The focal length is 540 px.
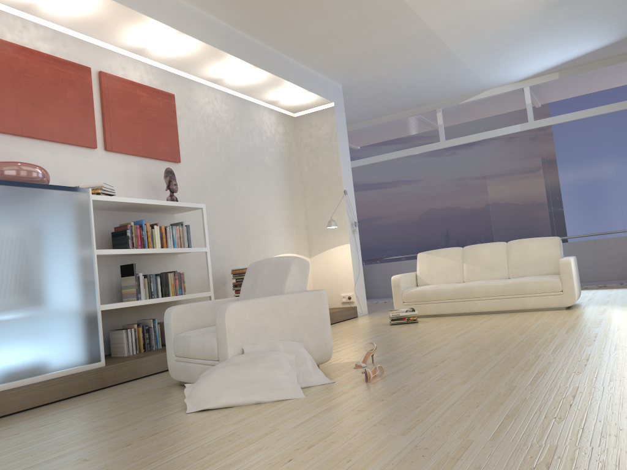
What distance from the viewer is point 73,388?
390cm

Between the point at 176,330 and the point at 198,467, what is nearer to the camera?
the point at 198,467

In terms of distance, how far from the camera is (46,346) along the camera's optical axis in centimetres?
380

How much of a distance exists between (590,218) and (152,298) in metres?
7.07

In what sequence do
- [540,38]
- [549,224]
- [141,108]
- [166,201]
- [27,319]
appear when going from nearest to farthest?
[27,319]
[166,201]
[141,108]
[540,38]
[549,224]

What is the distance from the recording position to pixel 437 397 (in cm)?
279

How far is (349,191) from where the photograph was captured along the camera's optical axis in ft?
27.1

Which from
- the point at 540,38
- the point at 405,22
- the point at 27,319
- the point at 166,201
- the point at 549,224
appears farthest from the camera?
the point at 549,224

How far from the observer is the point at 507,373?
3.17 metres

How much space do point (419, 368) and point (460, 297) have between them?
3.22 m

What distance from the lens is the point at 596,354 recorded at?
3.45 metres

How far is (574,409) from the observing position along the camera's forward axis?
2326 millimetres

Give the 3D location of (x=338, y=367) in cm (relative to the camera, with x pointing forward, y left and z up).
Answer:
(397, -19, -97)

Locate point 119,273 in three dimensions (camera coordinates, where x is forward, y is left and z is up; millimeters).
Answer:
(5257, 1876, -370)

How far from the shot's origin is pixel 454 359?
3792mm

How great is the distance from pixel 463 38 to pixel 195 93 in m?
3.59

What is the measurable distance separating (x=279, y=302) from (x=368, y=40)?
4513mm

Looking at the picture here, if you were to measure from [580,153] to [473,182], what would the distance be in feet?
21.3

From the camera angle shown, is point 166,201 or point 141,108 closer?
point 166,201

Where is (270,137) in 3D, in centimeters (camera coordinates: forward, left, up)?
(786, 62, 141)

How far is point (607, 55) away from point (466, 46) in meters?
2.65

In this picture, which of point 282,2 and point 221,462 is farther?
point 282,2

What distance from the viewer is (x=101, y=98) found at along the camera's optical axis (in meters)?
5.31
